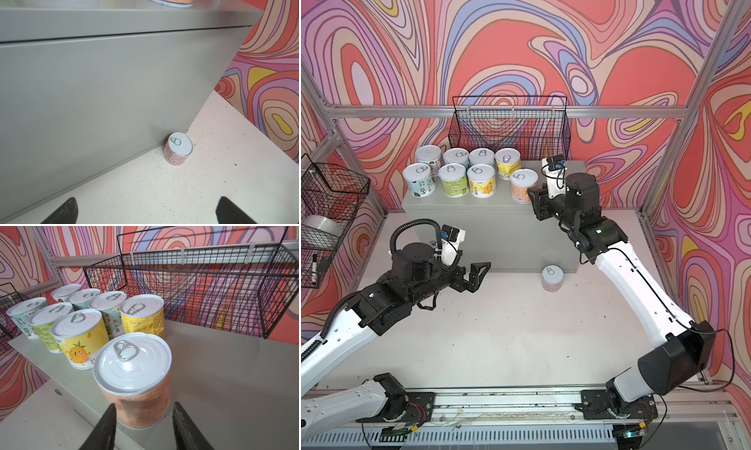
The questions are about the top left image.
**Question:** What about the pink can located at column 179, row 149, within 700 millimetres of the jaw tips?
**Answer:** yes

